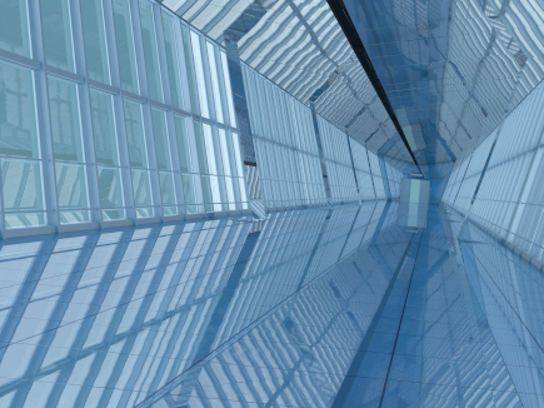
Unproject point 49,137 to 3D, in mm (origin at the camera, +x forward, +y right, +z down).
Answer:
(16105, -3143, -985)

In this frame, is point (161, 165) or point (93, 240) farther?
point (161, 165)

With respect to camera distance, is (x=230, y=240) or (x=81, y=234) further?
(x=230, y=240)

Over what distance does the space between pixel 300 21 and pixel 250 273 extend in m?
8.34

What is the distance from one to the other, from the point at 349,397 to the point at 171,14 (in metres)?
20.7

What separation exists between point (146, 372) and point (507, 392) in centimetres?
187

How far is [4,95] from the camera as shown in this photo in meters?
32.9

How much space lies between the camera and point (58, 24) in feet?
113

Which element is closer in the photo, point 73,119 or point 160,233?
point 160,233

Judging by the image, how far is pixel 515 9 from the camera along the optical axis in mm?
17942

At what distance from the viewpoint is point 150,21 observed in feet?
130

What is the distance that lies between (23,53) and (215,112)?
31.4ft

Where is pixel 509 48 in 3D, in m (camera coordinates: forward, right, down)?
(23.19, 5.14, -3.17)

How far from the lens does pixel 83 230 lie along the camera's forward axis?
56.2 ft

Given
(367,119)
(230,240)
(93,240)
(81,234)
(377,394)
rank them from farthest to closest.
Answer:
1. (367,119)
2. (230,240)
3. (81,234)
4. (93,240)
5. (377,394)

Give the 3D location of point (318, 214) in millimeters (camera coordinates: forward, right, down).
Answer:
(36936, 1521, 314)

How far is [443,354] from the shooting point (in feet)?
24.0

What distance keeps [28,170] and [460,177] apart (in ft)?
118

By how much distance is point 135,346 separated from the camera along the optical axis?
6740mm

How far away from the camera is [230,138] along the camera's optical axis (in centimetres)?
2644

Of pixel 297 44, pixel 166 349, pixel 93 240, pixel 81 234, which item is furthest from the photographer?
pixel 297 44

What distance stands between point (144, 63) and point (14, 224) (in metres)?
11.2

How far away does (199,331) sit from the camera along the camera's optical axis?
754 centimetres
